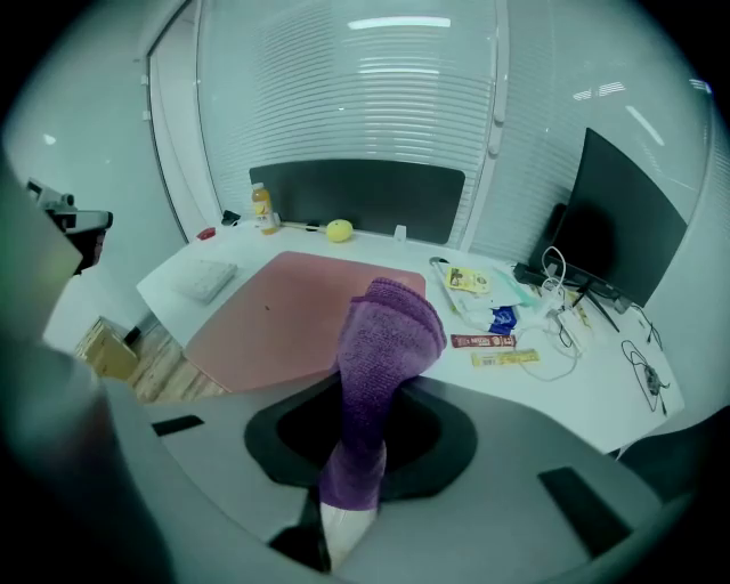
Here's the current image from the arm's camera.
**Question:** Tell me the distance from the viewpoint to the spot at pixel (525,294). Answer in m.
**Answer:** Depth: 0.321 metres.

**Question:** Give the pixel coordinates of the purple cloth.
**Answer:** (381,365)

